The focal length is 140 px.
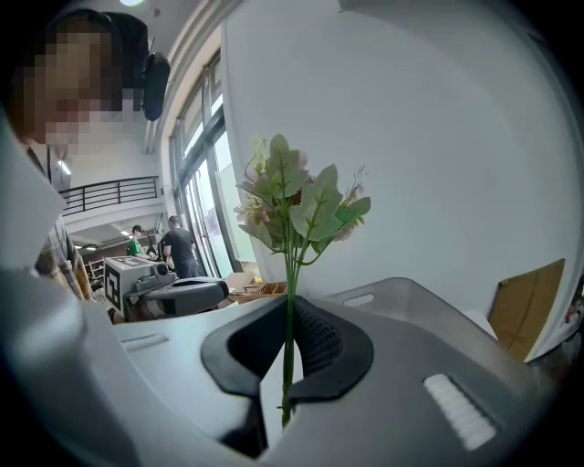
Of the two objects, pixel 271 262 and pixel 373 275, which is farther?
pixel 271 262

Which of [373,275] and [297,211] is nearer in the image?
[297,211]

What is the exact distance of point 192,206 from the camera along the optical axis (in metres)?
2.37

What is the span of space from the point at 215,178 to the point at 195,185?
0.87m

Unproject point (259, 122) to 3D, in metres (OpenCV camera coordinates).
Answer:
(-0.217, -0.675, 0.739)

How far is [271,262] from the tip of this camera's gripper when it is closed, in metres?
0.86

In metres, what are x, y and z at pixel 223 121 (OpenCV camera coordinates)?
(-0.884, -1.343, 1.365)

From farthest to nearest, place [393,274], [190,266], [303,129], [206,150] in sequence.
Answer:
[190,266] → [206,150] → [303,129] → [393,274]

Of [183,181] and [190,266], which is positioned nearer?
[190,266]

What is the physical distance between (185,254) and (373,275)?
8.032 feet

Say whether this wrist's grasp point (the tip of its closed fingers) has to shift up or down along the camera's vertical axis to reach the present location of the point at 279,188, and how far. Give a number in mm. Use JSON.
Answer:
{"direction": "up", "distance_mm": 88}

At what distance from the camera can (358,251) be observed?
23.66 inches

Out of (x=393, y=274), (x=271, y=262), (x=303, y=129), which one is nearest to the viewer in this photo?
(x=393, y=274)

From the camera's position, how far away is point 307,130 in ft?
1.98

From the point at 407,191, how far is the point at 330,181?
1.756ft

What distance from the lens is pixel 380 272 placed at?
21.98 inches

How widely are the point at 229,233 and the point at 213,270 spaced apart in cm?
112.7

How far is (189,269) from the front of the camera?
6.009 ft

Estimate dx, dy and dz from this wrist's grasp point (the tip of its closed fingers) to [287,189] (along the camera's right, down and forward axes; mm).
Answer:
(2, -87, 10)

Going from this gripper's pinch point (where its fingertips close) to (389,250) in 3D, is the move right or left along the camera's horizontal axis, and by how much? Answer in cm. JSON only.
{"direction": "right", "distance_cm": 41.5}

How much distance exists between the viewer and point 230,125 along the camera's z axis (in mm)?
877

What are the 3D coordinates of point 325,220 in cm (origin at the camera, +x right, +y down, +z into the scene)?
(2.6, -0.7, 11.1)

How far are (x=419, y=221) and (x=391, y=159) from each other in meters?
0.27

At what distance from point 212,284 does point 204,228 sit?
2610 millimetres

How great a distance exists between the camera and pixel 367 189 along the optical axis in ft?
1.73

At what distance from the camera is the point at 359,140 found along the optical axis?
491 mm

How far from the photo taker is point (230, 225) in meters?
1.80
